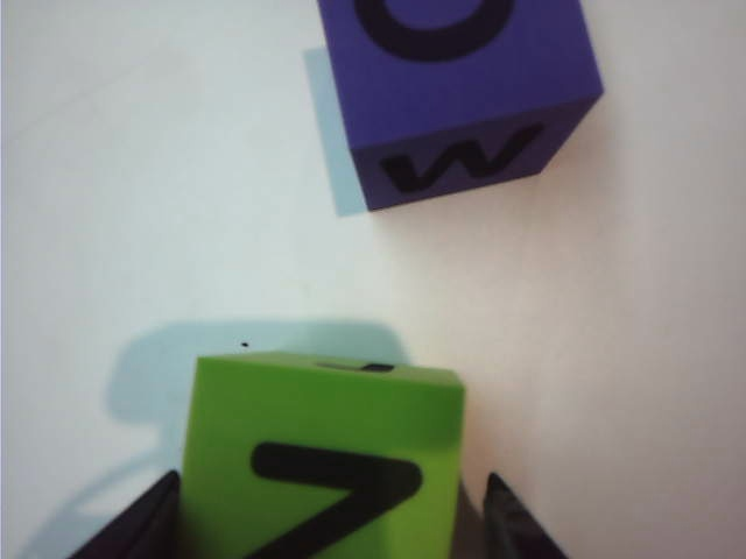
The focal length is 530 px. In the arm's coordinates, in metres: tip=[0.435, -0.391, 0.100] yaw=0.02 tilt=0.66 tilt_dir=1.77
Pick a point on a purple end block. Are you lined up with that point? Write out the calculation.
Purple end block: pixel (462, 92)
Spot straight below the gripper: (331, 492)
Gap right in the image ≈ 0.024 m
Gap up in the image ≈ 0.076 m
Image right, in the arm's axes = (cos(yaw), sin(yaw)) = (cos(0.02), sin(0.02)) = (1.000, 0.020)
Image up, in the arm's axes = (-sin(yaw), cos(yaw)) = (-0.020, 1.000)
Move = gap right * image right + gap up * image up = 0.024 * (1.000, 0.020) + 0.076 * (-0.020, 1.000) = (0.022, 0.076) m
Goal = tip + move = (0.435, -0.391) + (0.022, 0.076) = (0.457, -0.315) m
Distance to move = sqrt(0.022^2 + 0.076^2) = 0.079 m
Lined up (within 0.02 m)? 0.079 >= 0.02, so no
